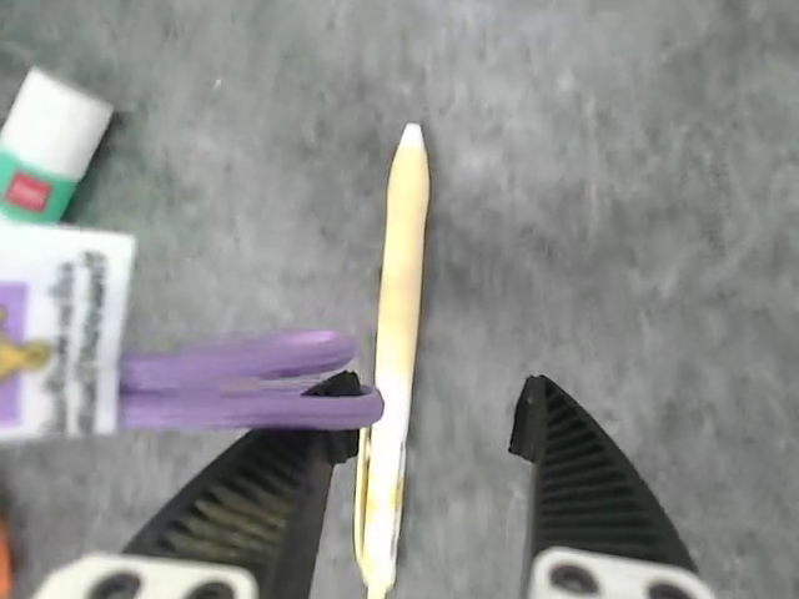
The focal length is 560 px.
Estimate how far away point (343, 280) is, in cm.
16.6
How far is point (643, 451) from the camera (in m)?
0.17
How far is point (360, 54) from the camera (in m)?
0.16
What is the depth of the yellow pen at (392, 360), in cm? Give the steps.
Physical span ≈ 1.1 cm
Edge pixels: (376, 359), (415, 363)
Span in pixels = √((415 − 376)² + (363 − 359)²) = 39 px
Depth = focal length × physical span ÷ span in pixels = 560 × 1.1 ÷ 39 = 15.8 cm
